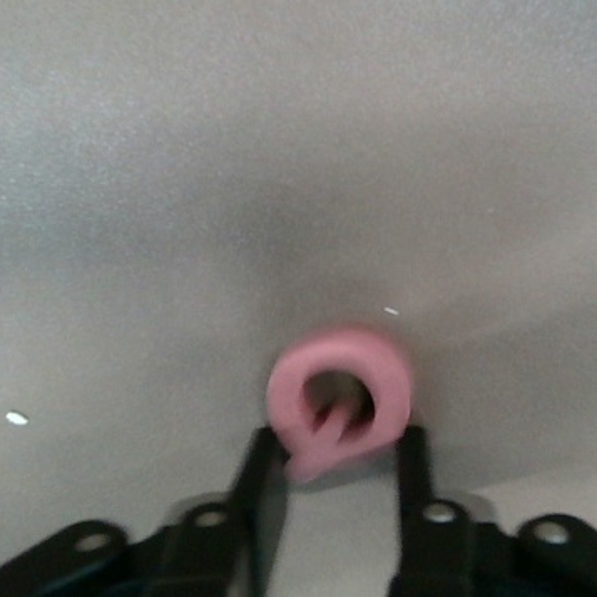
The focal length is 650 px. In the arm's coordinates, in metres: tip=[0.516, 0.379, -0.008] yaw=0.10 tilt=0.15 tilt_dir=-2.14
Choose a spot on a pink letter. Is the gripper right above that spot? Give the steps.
Pink letter: pixel (336, 398)
Spot straight below the gripper: (339, 462)
Offset right in the image ≈ 0.001 m
Offset up in the image ≈ 0.021 m
Image right, in the arm's axes = (cos(yaw), sin(yaw)) = (cos(0.10), sin(0.10)) = (0.995, 0.100)
Image up, in the arm's axes = (-sin(yaw), cos(yaw)) = (-0.100, 0.995)
Move = offset right × image right + offset up × image up = 0.001 × (0.995, 0.100) + 0.021 × (-0.100, 0.995) = (-0.001, 0.021) m
New position = tip + move = (0.516, 0.379) + (-0.001, 0.021) = (0.515, 0.400) m
Distance to move = √((-0.001)² + 0.021²) = 0.021 m
Lined up (within 0.02 m)? 0.021 ≥ 0.02, so no
